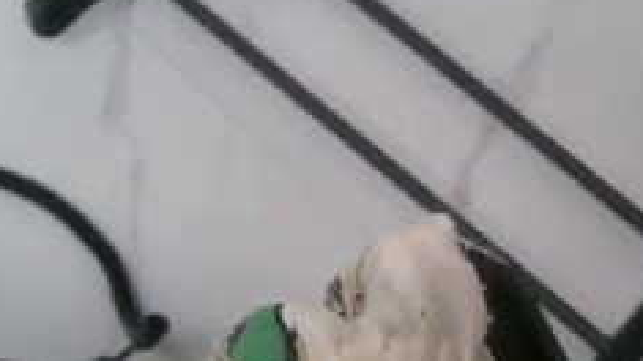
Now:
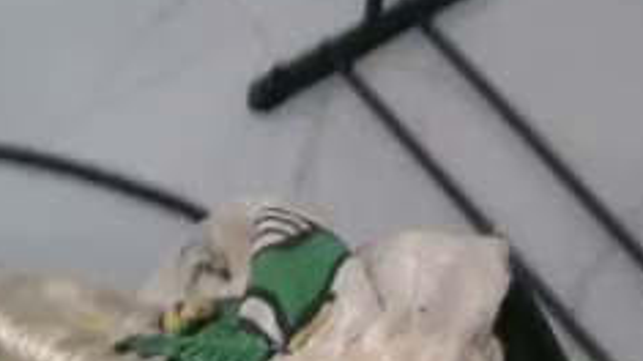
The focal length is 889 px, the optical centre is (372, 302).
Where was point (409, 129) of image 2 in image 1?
[232, 25]
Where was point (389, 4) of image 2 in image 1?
out of view
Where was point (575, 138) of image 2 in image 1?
[431, 3]
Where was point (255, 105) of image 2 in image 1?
[39, 26]
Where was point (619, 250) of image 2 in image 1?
[502, 127]
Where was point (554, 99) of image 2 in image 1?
out of view
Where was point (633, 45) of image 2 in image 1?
out of view
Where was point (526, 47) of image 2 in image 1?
out of view
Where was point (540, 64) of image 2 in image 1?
out of view
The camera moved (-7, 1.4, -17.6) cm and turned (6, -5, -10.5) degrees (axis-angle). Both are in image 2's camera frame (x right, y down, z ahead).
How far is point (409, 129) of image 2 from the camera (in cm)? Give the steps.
Same point in image 1: (232, 25)
Lens distortion: small
Corrected for the turn = (232, 25) rotated by (-6, 5, 10.5) degrees = (355, 112)
Disparity in x = 355 - 409 = -54 px
Pixels from centre = 355 - 372 = -17 px
Depth = (focal length * move right - pixels from centre * move ahead) / disparity = (889 * (-7) - (-17) * (-17.6)) / (-54) = (-6223 - 299.2) / (-54) = -6522.2 / (-54) = 120.8 cm
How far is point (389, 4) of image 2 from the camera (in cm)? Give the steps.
Same point in image 1: out of view, so can't triangulate
Estimated depth ~ 128.7 cm
